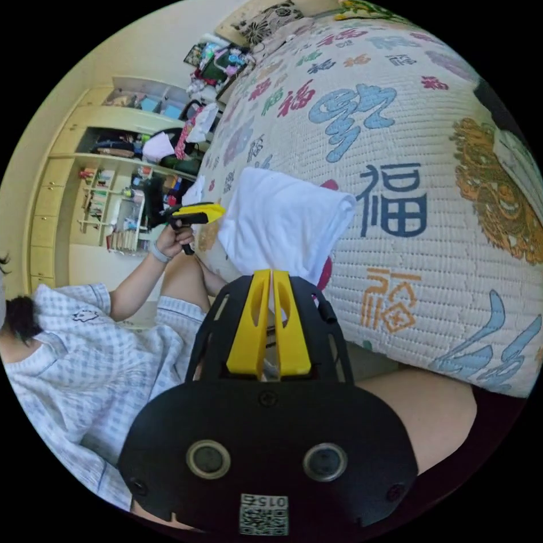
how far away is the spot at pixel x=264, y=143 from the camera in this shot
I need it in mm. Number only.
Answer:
316
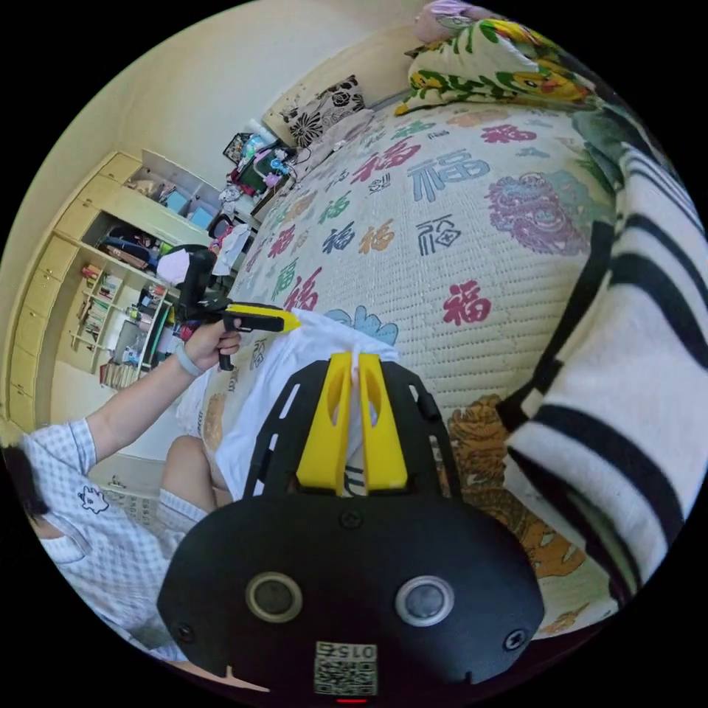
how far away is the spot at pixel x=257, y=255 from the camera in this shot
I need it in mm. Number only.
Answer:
807
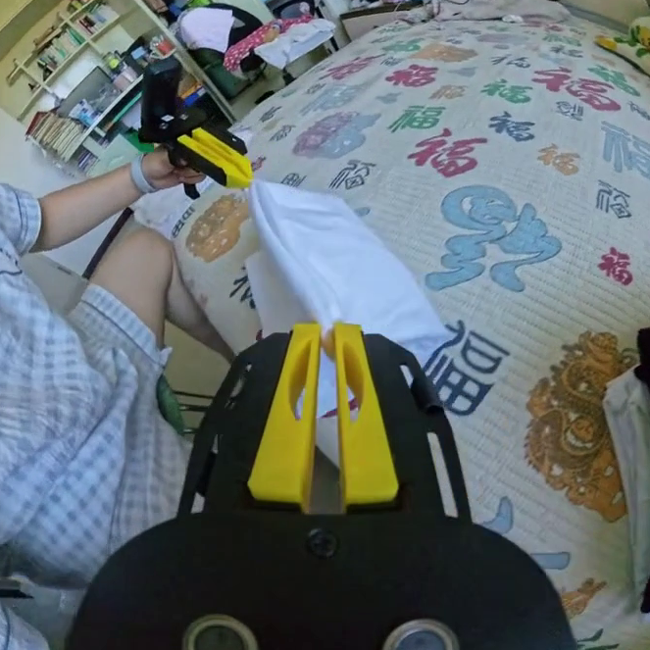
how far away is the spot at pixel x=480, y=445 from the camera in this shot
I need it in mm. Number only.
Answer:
226
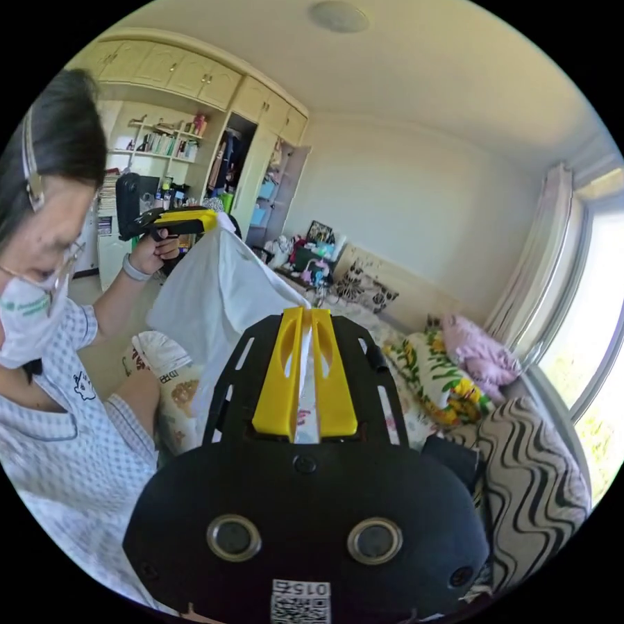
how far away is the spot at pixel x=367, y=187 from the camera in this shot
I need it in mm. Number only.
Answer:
2235
